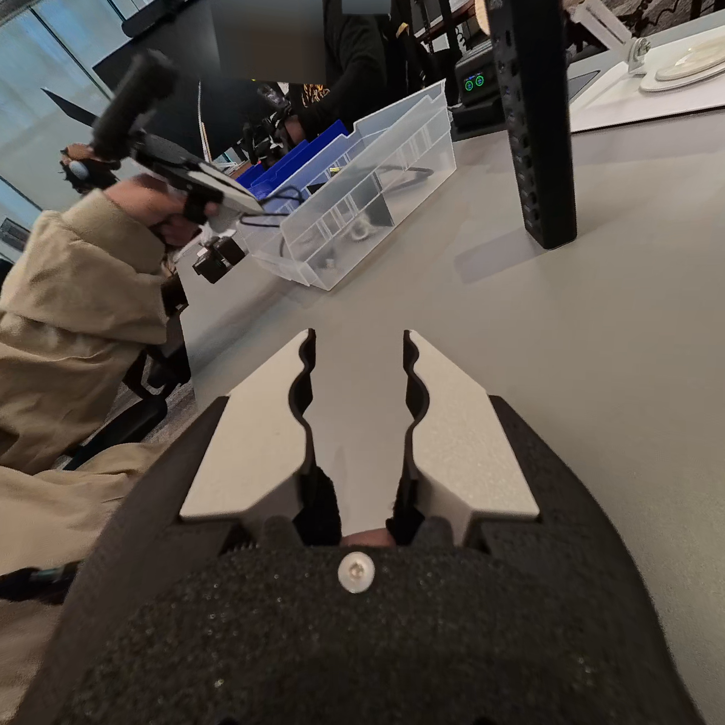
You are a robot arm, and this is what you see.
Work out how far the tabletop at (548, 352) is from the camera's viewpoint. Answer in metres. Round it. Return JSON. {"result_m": 0.19}
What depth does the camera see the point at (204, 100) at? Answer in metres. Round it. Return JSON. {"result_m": 2.95}
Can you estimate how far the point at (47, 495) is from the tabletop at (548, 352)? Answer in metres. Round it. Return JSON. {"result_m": 0.42}
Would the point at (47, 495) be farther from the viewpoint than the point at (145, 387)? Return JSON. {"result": false}
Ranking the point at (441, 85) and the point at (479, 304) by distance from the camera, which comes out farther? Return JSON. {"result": "point at (441, 85)"}
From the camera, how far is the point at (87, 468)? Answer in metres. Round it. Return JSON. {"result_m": 0.34}
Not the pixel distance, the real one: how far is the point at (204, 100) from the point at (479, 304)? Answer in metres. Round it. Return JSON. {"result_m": 4.02}
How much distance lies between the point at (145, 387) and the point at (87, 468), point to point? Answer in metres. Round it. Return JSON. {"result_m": 1.04}
